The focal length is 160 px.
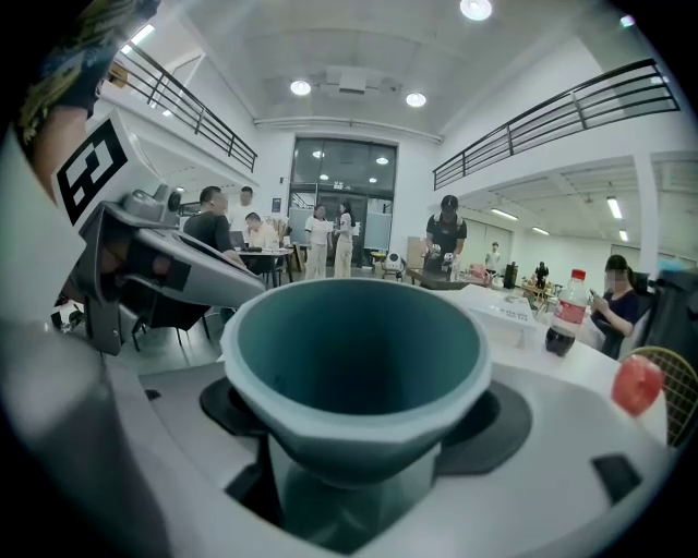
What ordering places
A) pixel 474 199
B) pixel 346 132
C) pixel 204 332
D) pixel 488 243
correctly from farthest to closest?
pixel 488 243 → pixel 346 132 → pixel 474 199 → pixel 204 332

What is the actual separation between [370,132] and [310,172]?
2401mm

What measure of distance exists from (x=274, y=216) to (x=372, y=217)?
316.3cm

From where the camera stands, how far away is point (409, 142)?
4.475 m

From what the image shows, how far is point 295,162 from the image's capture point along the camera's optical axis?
4.761 meters

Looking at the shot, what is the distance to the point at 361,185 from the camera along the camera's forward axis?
5.070 m

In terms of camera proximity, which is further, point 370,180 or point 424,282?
point 370,180

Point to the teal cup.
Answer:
(359, 359)

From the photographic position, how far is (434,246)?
65.23 inches

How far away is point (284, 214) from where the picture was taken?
480.5 centimetres

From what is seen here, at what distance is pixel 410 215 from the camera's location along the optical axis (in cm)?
501.2

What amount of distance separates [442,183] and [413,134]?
196.3 centimetres

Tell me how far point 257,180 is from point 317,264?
3968 millimetres

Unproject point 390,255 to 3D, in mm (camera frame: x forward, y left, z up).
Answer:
(3256, -755, 417)

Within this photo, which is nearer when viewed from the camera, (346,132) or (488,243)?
(346,132)

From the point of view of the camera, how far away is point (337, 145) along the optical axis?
15.479 feet

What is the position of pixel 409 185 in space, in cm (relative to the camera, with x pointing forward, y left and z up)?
(481.2, -181.8, 294.1)

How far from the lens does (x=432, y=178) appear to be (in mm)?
4736
